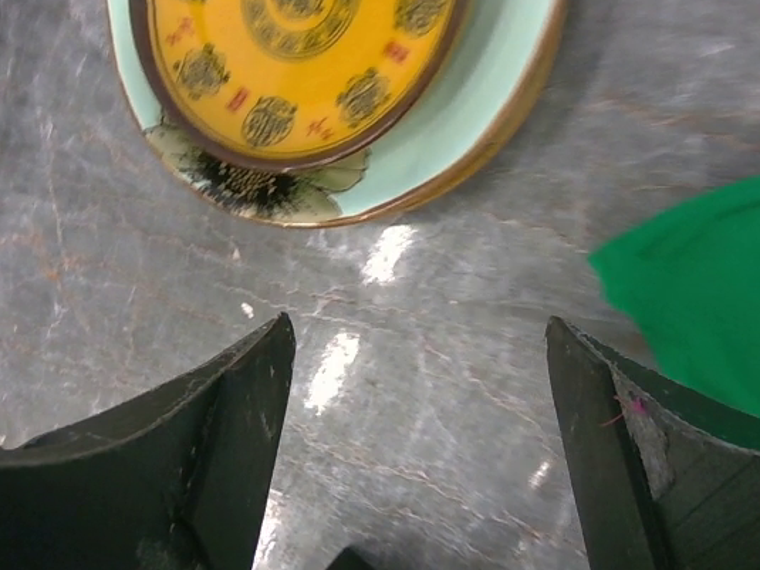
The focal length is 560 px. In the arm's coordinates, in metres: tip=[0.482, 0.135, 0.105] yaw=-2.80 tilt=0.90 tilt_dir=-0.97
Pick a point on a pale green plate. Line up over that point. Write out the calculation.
Pale green plate: at (462, 120)
Going straight down, the gripper lands at: (484, 304)
Error right in the image ≈ 0.001 m
Error up in the image ≈ 0.068 m
Image right, in the arm's axes = (cos(yaw), sin(yaw)) = (cos(-2.80), sin(-2.80)) = (-0.942, -0.335)
Image up, in the arm's axes = (-sin(yaw), cos(yaw)) = (0.335, -0.942)
Move = error right × image right + error up × image up = 0.001 × (-0.942, -0.335) + 0.068 × (0.335, -0.942) = (0.022, -0.064) m
Goal = tip + move = (0.482, 0.135) + (0.022, -0.064) = (0.504, 0.071) m
Distance to move = √(0.022² + (-0.064)²) = 0.068 m
Lined up already (within 0.02 m)? 0.068 ≥ 0.02, so no
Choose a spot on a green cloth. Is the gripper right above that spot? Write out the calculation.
Green cloth: at (749, 286)
Going straight down, the gripper lands at: (484, 304)
Error right in the image ≈ 0.087 m
Error up in the image ≈ 0.011 m
Image right, in the arm's axes = (cos(yaw), sin(yaw)) = (cos(-2.80), sin(-2.80)) = (-0.942, -0.335)
Image up, in the arm's axes = (-sin(yaw), cos(yaw)) = (0.335, -0.942)
Move = error right × image right + error up × image up = 0.087 × (-0.942, -0.335) + 0.011 × (0.335, -0.942) = (-0.078, -0.040) m
Goal = tip + move = (0.482, 0.135) + (-0.078, -0.040) = (0.404, 0.095) m
Distance to move = √((-0.078)² + (-0.040)²) = 0.088 m
Lined up (within 0.02 m)? 0.088 ≥ 0.02, so no
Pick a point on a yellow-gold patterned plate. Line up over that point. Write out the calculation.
Yellow-gold patterned plate: at (291, 30)
Going straight down, the gripper lands at: (484, 304)
Error right in the image ≈ -0.072 m
Error up in the image ≈ 0.111 m
Image right, in the arm's axes = (cos(yaw), sin(yaw)) = (cos(-2.80), sin(-2.80)) = (-0.942, -0.335)
Image up, in the arm's axes = (-sin(yaw), cos(yaw)) = (0.335, -0.942)
Move = error right × image right + error up × image up = -0.072 × (-0.942, -0.335) + 0.111 × (0.335, -0.942) = (0.105, -0.080) m
Goal = tip + move = (0.482, 0.135) + (0.105, -0.080) = (0.587, 0.055) m
Distance to move = √(0.105² + (-0.080)²) = 0.132 m
Lined up already (within 0.02 m)? 0.132 ≥ 0.02, so no
